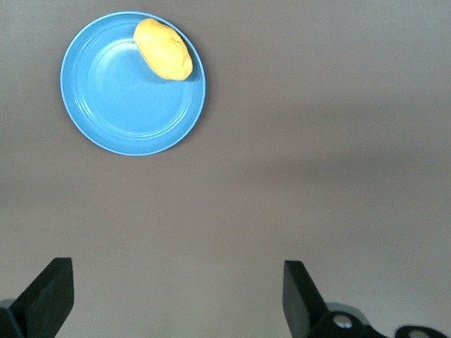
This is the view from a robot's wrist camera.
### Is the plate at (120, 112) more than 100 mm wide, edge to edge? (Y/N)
Y

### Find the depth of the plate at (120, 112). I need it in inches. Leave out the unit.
20.3

